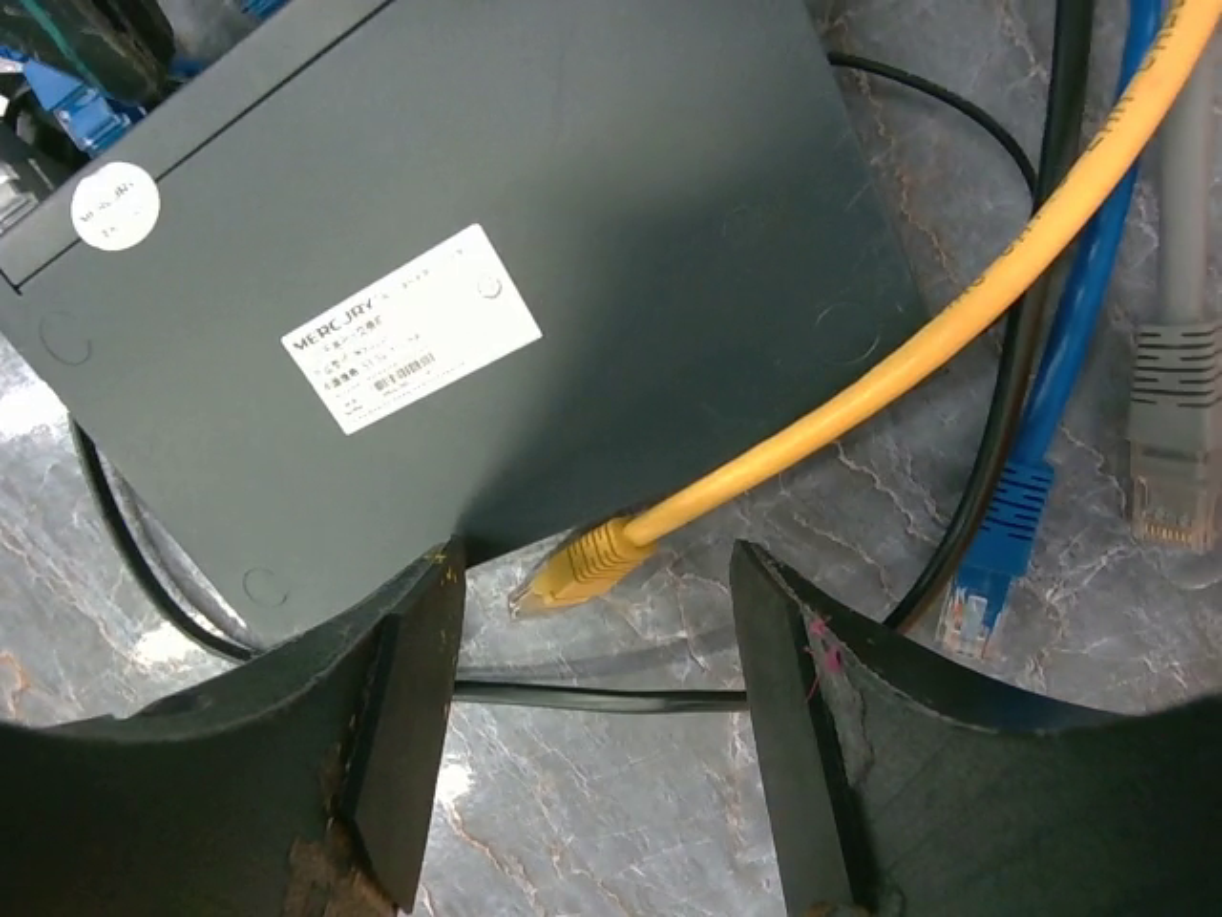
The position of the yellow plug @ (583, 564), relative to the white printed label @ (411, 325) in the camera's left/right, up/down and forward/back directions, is 3.0 centimetres right, 4.5 centimetres down and 1.8 centimetres forward.
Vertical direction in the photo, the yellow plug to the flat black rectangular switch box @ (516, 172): up.
